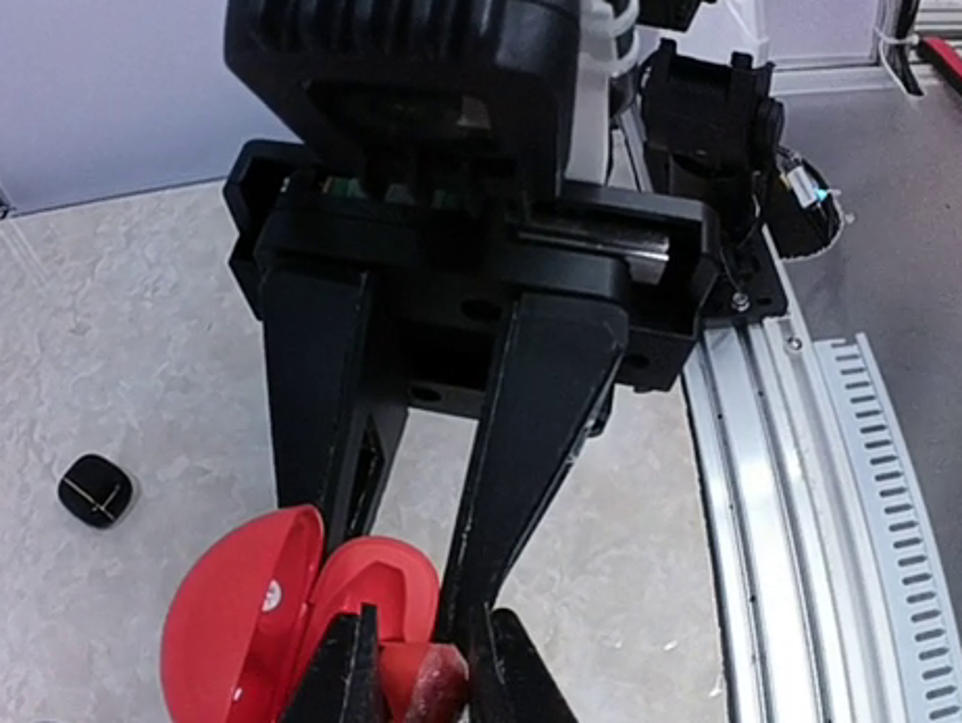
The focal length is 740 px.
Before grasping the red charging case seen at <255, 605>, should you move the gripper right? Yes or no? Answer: no
